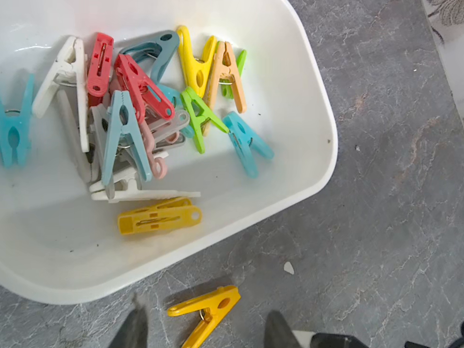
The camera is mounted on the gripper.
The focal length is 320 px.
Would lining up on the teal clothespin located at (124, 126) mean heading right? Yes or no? No
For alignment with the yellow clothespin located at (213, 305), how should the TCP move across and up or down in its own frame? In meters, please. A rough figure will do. 0.01 meters right and 0.11 meters down
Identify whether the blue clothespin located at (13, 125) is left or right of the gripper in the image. Left
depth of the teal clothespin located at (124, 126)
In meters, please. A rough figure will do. 0.20 meters
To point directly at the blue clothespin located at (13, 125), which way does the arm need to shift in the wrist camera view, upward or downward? Up
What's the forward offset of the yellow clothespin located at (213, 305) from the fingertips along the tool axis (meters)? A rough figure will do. 0.09 meters
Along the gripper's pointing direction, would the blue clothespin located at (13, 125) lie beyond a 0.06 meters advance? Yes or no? Yes
